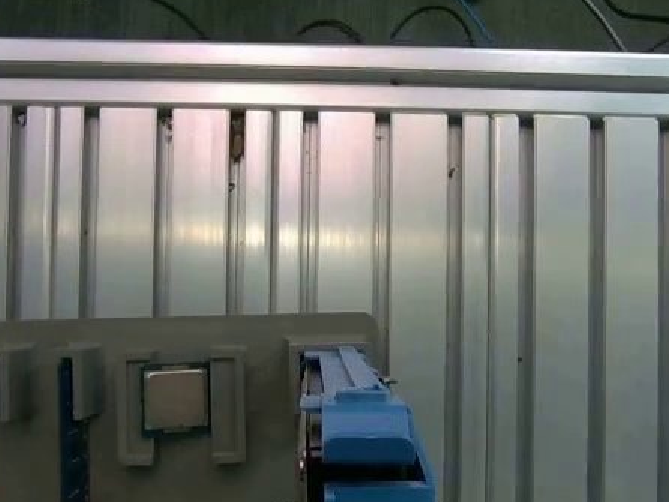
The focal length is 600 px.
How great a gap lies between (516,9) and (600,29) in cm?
17.6

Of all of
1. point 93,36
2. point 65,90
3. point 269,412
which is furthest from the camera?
point 93,36

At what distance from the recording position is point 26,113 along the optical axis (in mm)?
333

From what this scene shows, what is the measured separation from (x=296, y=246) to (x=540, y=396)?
0.157m

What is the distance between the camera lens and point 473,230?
1.093 feet

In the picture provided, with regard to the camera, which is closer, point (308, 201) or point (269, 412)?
point (269, 412)

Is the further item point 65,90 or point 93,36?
point 93,36

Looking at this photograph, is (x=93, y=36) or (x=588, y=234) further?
(x=93, y=36)

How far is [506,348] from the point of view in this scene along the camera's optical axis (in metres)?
0.327

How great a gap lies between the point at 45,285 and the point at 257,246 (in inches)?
4.60

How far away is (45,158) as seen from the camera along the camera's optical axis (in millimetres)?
325

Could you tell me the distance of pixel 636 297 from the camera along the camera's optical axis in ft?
1.095

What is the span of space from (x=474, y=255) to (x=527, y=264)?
3.1 cm

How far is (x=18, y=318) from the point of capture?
0.318 metres

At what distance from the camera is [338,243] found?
32.8 centimetres

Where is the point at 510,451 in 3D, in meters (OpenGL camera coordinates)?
(0.097, -0.110, -0.320)

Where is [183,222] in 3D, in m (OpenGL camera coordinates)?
(-0.082, 0.015, -0.324)

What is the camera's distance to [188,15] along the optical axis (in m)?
1.207

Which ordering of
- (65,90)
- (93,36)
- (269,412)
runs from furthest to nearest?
(93,36)
(65,90)
(269,412)

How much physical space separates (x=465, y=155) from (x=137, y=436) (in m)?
0.231

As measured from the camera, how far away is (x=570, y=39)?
1247mm

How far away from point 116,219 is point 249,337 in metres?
0.098

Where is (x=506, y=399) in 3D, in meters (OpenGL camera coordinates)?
(0.094, -0.082, -0.324)
